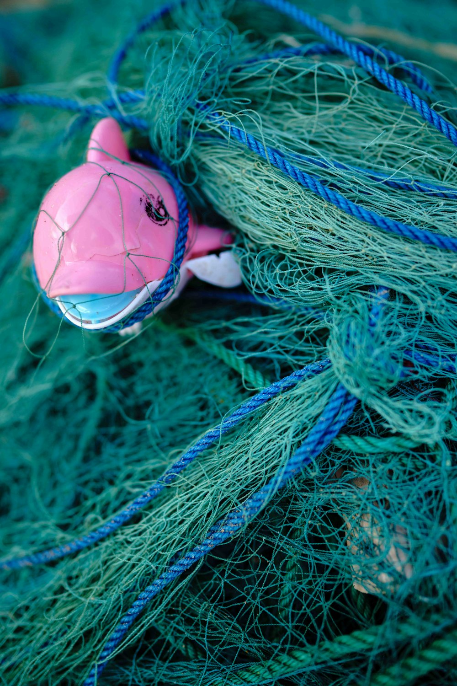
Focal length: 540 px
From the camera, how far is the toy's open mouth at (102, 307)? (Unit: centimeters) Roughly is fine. approximately 26 centimeters
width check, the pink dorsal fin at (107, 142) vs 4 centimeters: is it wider no
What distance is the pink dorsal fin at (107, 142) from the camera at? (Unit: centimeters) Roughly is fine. approximately 29 centimeters
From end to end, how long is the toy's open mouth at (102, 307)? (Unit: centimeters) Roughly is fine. approximately 4 centimeters
